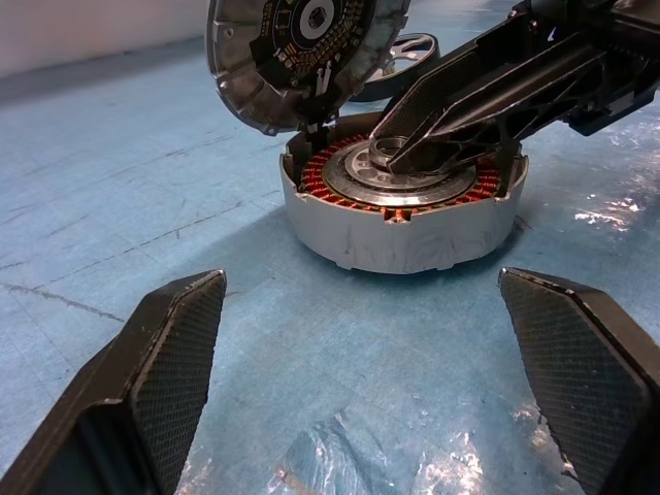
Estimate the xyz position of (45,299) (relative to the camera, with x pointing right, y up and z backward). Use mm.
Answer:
(-112, -19, -158)

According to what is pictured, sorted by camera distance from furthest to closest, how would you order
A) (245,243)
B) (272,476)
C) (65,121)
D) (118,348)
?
(65,121)
(245,243)
(272,476)
(118,348)

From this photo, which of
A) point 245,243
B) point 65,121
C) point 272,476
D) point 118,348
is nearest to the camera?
point 118,348

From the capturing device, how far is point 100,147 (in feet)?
0.917

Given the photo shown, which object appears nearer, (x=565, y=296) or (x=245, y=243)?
(x=565, y=296)

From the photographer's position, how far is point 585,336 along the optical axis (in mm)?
70

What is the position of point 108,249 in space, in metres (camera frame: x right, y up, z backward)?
(-0.100, 0.001, -0.182)

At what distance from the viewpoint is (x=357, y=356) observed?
0.127 metres

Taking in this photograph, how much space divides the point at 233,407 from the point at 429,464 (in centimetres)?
5.4

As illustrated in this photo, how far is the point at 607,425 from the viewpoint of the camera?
0.214 feet

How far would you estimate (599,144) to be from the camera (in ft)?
0.720

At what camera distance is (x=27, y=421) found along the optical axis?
11.7 cm

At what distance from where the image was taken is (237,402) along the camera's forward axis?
0.115 m

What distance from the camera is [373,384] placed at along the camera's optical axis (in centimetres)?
11.9

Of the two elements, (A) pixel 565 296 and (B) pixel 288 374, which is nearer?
(A) pixel 565 296

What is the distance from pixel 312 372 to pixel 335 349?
0.036 ft

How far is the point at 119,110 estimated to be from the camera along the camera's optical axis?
1.124 feet

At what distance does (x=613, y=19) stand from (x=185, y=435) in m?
0.154

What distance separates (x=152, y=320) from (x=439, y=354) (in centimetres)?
8.6

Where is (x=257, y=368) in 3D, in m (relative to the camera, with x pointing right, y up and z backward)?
(-0.023, -0.036, -0.125)

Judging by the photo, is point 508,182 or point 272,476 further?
point 508,182

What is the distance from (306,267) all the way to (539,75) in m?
0.102

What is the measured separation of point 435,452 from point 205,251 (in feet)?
0.391
